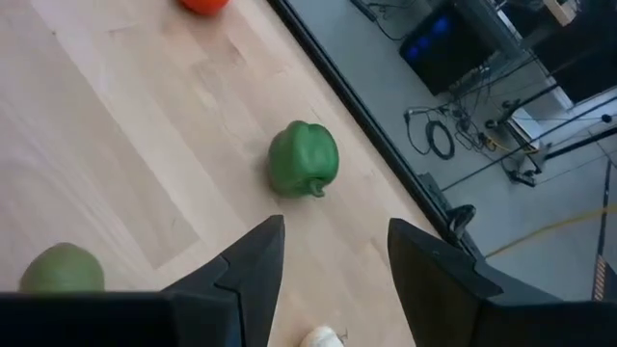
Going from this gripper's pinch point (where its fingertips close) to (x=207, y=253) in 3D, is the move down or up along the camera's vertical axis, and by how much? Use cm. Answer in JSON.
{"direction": "down", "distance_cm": 5.9}

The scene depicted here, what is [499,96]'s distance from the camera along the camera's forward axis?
2.814 metres

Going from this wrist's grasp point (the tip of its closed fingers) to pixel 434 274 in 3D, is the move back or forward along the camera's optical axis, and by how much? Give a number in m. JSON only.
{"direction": "back", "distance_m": 0.035}

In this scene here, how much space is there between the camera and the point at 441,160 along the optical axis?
210.5cm

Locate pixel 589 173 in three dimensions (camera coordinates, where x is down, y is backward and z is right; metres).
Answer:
(-0.022, -3.394, 3.056)

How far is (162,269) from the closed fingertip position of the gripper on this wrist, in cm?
23.6

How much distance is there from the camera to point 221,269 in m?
0.067

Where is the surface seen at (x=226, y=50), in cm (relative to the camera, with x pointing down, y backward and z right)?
(-16.9, -42.1, -11.6)

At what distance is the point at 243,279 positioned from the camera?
0.206ft

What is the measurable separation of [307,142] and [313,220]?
0.339 ft

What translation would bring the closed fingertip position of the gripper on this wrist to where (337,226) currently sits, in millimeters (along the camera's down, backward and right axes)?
(47, -291, 23)

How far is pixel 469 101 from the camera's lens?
263.6 cm

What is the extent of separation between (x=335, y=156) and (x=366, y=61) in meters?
1.958

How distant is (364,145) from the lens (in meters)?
0.486

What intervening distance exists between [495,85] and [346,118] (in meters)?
2.792

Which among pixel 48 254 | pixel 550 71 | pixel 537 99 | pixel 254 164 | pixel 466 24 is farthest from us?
pixel 537 99

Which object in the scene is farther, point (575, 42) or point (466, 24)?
point (575, 42)

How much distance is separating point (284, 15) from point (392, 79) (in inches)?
72.82

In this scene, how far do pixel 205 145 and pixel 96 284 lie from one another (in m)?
0.174

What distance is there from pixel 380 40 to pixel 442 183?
1.153 metres

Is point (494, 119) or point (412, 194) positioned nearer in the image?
point (412, 194)

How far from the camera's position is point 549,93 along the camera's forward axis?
8.675 feet

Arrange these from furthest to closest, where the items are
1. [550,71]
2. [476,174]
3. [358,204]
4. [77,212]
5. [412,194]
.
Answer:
[550,71]
[476,174]
[412,194]
[358,204]
[77,212]

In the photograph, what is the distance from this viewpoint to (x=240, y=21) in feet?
1.500

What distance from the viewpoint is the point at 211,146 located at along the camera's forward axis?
0.355m

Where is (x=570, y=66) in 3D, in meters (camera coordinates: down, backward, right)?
(-0.835, -2.385, 1.998)
